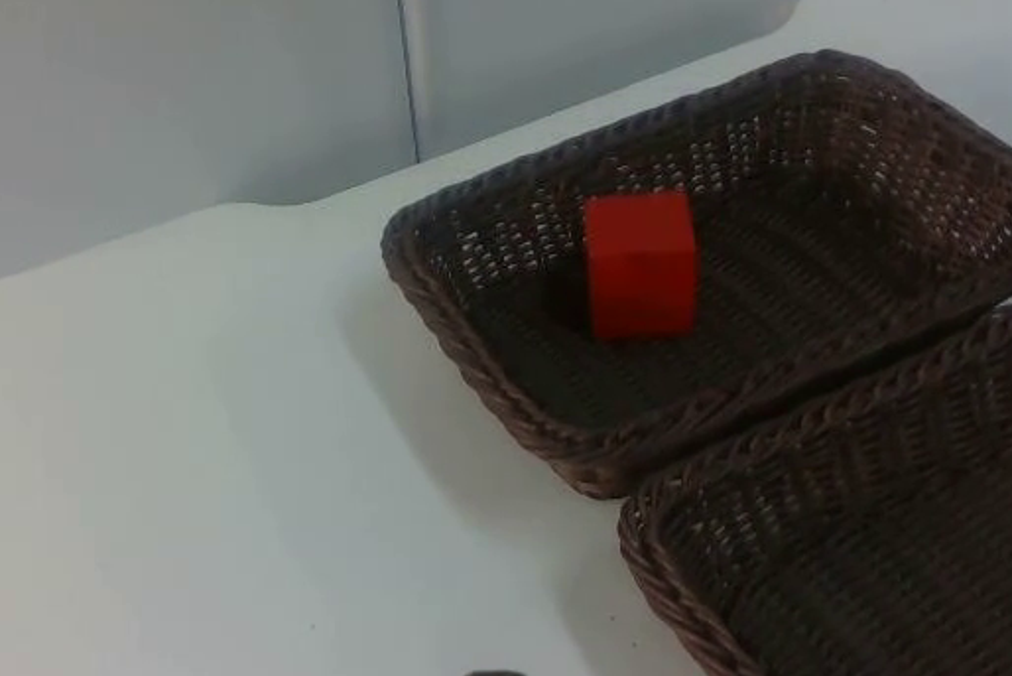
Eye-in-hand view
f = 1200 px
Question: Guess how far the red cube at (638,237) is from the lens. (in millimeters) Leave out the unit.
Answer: 562

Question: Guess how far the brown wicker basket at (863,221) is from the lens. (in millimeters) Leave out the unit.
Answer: 634

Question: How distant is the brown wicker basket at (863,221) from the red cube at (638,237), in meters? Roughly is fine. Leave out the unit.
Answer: 0.15

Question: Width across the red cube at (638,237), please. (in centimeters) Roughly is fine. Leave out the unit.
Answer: 5

